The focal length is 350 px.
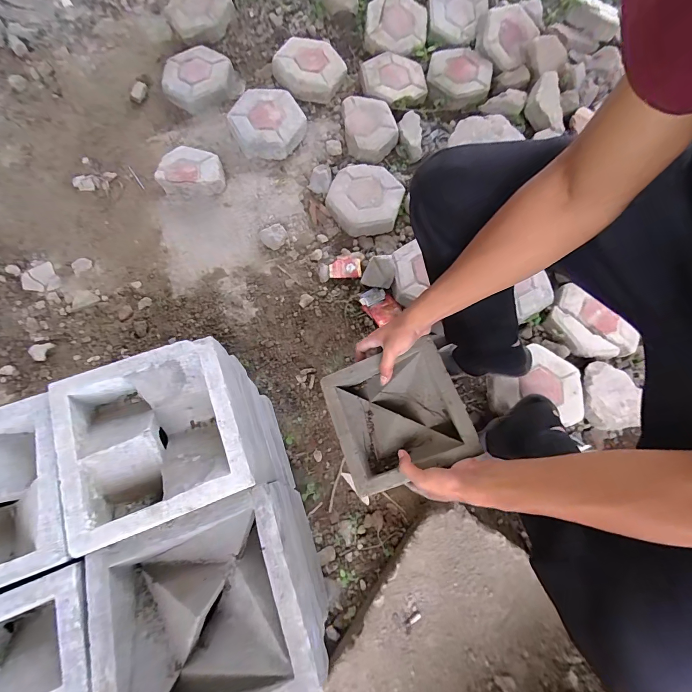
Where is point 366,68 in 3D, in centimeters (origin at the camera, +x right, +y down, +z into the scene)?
(6.5, -87.1, 110.0)

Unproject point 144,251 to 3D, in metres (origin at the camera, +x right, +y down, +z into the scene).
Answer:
(-0.541, -0.252, 0.937)

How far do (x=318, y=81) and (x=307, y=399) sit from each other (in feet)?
3.123

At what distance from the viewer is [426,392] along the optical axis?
571 mm

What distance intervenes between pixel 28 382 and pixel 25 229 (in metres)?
0.428

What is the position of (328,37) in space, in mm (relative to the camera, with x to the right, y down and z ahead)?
(-58, -1022, 1158)

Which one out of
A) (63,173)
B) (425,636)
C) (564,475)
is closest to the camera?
(564,475)

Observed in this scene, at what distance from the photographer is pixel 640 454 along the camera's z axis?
0.353m

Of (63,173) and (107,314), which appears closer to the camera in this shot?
(107,314)

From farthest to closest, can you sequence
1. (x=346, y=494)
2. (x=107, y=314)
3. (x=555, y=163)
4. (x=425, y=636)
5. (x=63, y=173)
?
(x=63, y=173)
(x=107, y=314)
(x=346, y=494)
(x=425, y=636)
(x=555, y=163)

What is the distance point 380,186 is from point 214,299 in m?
0.538

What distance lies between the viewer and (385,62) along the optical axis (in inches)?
43.53

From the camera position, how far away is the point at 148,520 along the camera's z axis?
0.380 m

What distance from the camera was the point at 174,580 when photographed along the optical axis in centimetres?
39.0

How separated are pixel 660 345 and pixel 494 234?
21.2 cm

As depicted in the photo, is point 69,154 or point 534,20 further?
point 534,20

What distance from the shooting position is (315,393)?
836mm

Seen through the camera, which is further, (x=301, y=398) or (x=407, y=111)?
(x=407, y=111)

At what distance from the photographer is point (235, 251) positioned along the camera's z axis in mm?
936

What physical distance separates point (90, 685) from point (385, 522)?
1.714 feet

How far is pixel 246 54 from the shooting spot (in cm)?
111.1

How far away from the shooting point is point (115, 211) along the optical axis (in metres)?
0.972

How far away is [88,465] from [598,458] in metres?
0.568
